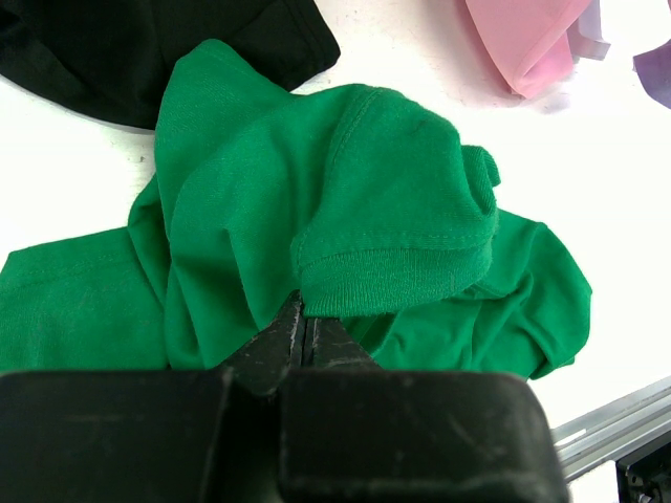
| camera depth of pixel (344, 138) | 143 mm |
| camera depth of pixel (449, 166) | 126 mm |
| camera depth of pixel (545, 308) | 303 mm |
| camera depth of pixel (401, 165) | 130 mm |
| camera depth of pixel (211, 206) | 166 mm |
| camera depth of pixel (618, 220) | 398 mm |
